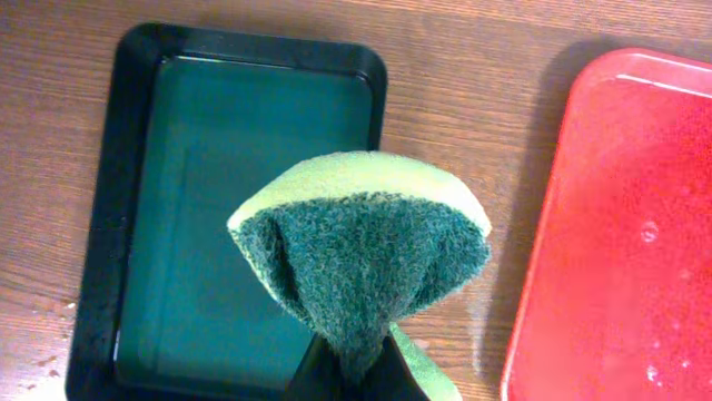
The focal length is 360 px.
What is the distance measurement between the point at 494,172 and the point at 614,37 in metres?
0.146

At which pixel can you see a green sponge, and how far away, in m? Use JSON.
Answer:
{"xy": [362, 245], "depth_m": 0.066}

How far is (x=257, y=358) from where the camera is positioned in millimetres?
274

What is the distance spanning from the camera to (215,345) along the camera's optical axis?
0.902 ft

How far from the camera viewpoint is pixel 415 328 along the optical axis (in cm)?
27.6

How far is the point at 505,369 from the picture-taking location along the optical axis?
0.269m

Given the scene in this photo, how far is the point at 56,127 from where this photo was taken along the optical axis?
0.942 ft

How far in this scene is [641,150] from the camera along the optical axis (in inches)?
10.92

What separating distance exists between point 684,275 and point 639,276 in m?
0.034

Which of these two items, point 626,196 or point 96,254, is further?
point 626,196

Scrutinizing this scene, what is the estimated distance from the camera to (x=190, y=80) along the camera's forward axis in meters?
0.284

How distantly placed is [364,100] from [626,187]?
214mm

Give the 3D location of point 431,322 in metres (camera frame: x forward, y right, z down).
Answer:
(0.276, 0.057, 0.092)

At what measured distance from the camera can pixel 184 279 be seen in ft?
0.909

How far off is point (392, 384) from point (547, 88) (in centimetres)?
29.3

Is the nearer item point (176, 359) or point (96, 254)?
point (96, 254)

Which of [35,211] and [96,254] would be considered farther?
[35,211]

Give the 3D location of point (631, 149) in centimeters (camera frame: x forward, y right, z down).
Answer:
(27.8, 21.3, -4.0)
